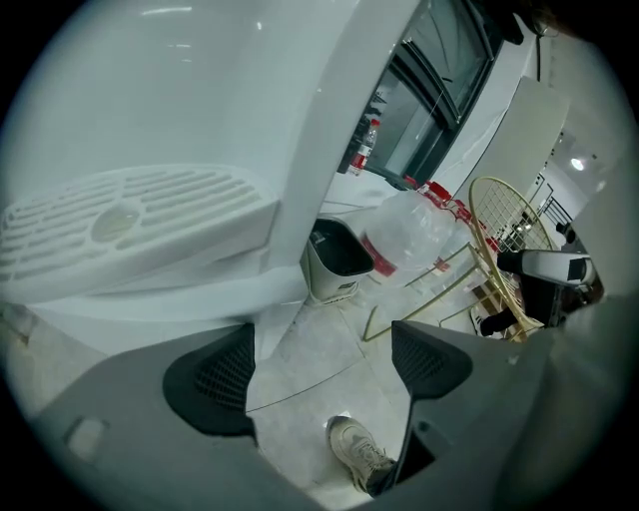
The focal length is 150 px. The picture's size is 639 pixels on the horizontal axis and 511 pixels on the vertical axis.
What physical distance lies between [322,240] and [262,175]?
495 mm

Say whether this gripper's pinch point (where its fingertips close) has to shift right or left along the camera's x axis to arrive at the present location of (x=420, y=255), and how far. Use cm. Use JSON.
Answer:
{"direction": "right", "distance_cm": 28.2}

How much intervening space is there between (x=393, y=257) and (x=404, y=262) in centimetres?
3.8

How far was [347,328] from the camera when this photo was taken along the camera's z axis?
0.511m

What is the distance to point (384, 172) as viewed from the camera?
917 millimetres

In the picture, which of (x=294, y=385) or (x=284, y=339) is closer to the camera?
(x=294, y=385)

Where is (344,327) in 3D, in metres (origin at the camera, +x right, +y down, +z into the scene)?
(0.082, 0.278, 0.510)

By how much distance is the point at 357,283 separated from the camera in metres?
0.500

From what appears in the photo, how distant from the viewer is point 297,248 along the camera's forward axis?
0.099 metres

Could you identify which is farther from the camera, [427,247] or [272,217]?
[427,247]

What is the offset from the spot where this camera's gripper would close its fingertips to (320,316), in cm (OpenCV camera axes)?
(-1.3, 17.9, 40.0)

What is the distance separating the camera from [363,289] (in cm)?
55.3

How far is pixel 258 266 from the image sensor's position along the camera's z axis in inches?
4.06

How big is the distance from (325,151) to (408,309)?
833mm

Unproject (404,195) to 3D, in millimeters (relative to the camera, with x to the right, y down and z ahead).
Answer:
(262, -181, 426)

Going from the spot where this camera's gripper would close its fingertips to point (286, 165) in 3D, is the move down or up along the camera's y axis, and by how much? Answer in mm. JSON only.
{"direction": "up", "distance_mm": 92}

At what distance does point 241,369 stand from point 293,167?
0.354 ft

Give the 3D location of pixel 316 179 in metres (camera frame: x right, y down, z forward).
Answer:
(-0.003, -0.036, 0.070)

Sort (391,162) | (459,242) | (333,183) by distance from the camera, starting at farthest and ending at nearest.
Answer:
(391,162)
(459,242)
(333,183)

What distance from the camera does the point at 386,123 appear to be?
849 millimetres

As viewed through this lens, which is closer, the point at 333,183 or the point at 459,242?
the point at 333,183

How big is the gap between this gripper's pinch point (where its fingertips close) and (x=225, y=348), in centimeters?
7.7

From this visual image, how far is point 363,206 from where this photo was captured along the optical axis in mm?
595

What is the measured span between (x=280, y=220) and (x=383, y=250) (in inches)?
17.18

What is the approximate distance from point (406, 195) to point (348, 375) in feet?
1.970

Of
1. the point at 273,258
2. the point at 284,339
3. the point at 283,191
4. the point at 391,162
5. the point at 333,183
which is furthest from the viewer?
the point at 391,162

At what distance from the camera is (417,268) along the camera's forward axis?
1.413 feet
